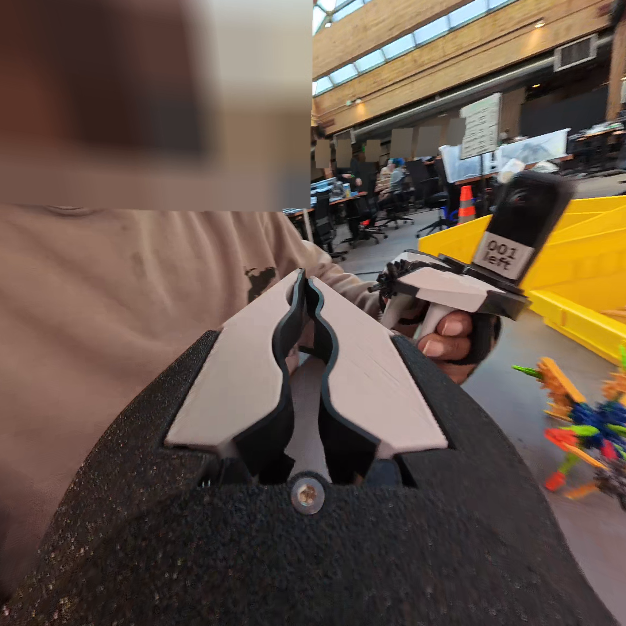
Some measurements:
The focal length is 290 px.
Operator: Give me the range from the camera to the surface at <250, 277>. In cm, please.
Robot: 36.9 centimeters from the camera.
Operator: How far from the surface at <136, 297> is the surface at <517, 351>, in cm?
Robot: roughly 41.2 centimeters
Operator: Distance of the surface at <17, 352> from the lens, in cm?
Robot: Somewhere near 18.8 centimeters.
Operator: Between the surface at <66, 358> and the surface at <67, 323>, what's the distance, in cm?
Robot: The distance is about 2.5 centimeters.
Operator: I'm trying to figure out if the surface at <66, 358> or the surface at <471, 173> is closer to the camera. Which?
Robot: The closer one is the surface at <66, 358>.
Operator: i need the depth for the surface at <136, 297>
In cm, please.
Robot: Roughly 24.9 centimeters from the viewpoint.
